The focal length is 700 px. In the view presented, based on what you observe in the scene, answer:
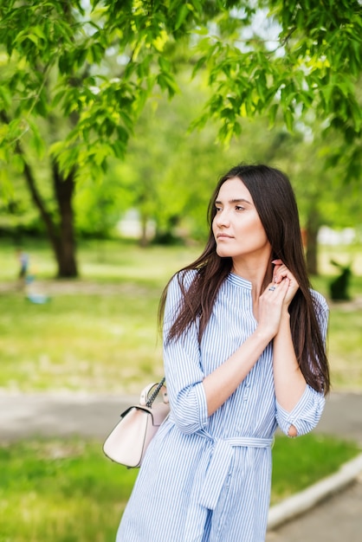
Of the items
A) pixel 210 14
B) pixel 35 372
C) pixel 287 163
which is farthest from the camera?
pixel 287 163

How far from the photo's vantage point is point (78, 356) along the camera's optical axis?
1212 centimetres

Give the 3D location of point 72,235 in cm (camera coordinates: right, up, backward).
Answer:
(-392, 130, -2527)

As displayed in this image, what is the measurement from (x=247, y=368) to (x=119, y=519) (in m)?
3.18

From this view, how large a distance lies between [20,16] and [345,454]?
5.02 meters

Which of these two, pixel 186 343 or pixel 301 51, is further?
pixel 301 51

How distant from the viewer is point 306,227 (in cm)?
2616

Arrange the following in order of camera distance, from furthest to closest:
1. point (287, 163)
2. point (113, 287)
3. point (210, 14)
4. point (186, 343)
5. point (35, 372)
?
point (113, 287), point (287, 163), point (35, 372), point (210, 14), point (186, 343)

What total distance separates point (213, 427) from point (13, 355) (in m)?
10.1

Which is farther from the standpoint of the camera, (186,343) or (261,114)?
(261,114)

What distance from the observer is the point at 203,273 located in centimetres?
245

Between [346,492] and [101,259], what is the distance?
35.7 m

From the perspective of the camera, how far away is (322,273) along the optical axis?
35.4 m

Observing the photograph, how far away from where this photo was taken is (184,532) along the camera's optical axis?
2254 millimetres

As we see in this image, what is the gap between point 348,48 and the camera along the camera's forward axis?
3109 mm

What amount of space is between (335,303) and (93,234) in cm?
3182

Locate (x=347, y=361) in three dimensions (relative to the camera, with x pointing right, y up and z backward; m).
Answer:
(2.98, -1.62, -12.55)

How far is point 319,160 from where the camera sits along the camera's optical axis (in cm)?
1497

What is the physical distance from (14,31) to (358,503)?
4.44 metres

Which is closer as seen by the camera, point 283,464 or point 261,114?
point 261,114

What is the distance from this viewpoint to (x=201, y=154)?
2097 centimetres

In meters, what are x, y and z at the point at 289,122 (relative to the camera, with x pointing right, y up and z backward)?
(0.52, 0.71, -3.34)

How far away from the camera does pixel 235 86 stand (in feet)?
10.8
